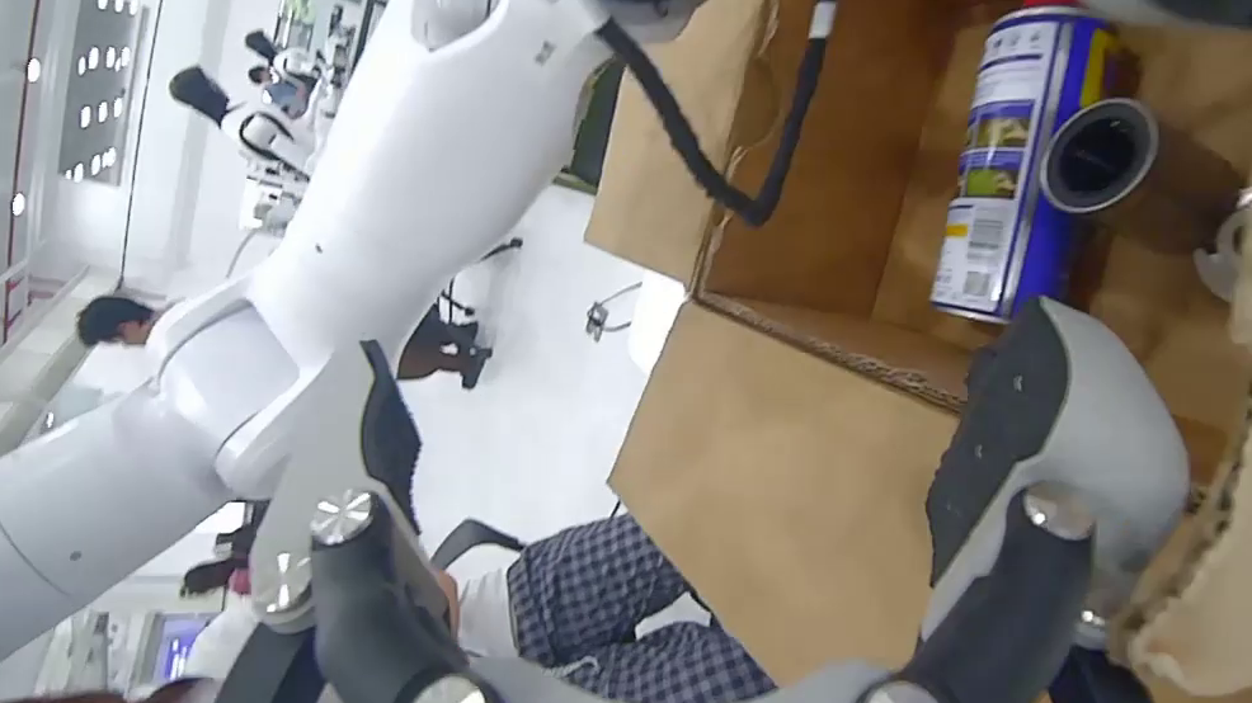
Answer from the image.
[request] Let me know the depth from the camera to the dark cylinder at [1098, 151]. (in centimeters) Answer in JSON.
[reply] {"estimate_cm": 26.2}
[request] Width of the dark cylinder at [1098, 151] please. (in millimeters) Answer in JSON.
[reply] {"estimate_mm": 46}
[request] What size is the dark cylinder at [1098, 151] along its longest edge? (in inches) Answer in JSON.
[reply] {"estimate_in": 3.4}
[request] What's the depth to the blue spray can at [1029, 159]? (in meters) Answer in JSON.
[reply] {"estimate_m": 0.288}
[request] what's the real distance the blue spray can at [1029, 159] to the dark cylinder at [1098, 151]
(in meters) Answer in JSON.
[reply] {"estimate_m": 0.032}
